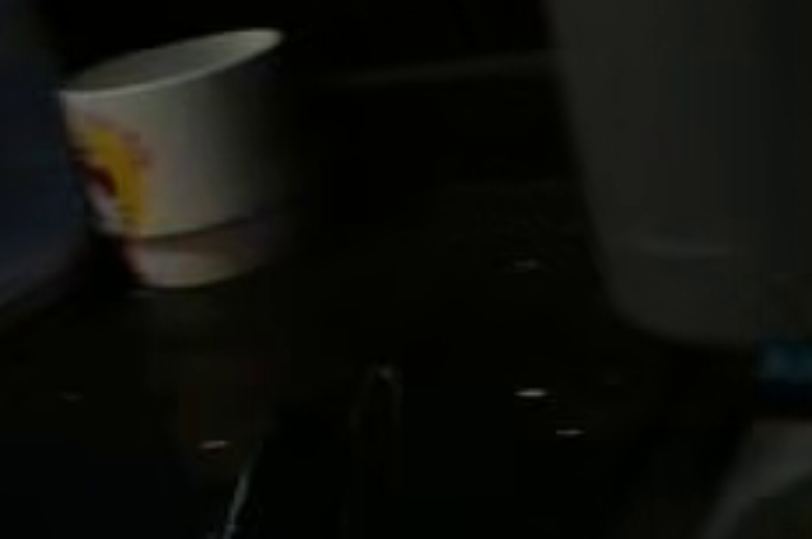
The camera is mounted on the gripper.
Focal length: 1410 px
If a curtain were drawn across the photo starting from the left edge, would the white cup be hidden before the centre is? Yes
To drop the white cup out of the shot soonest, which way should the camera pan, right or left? Right
